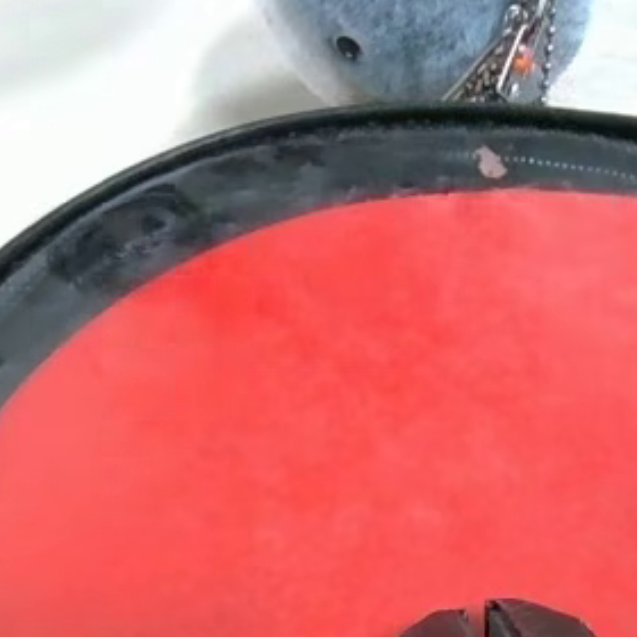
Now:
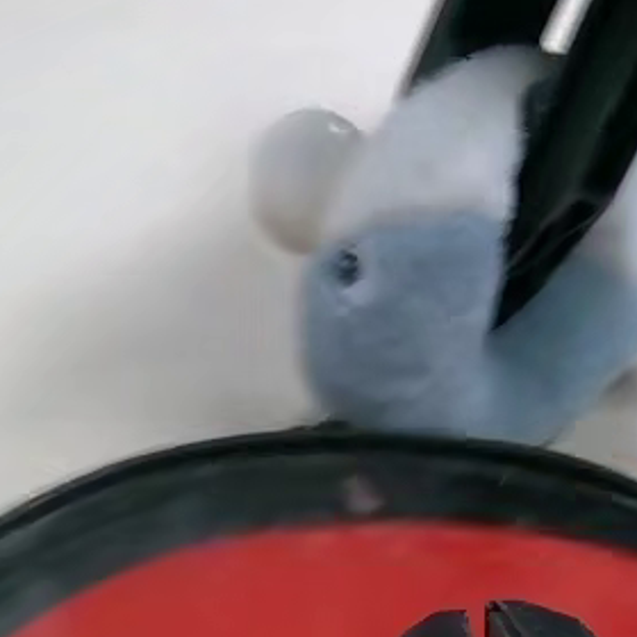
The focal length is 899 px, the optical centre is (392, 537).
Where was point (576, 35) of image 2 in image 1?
out of view
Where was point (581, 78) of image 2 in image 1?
out of view
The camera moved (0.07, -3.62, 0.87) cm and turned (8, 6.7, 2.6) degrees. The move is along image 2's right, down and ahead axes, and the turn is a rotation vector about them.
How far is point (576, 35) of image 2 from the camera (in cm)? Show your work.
Match in image 1: out of view, so can't triangulate
Depth by eye ≈ 14.6 cm
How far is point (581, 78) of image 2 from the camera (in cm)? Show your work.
Match in image 1: out of view, so can't triangulate
Depth by eye ≈ 14.5 cm
